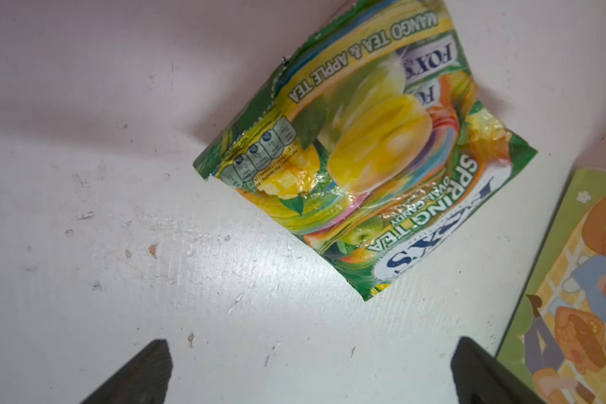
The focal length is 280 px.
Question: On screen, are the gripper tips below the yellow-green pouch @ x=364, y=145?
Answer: yes

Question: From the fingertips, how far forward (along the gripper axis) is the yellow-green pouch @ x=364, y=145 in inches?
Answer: 2.5 inches

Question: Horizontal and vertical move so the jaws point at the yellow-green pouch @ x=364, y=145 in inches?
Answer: 1.1 inches to the right and 2.0 inches up

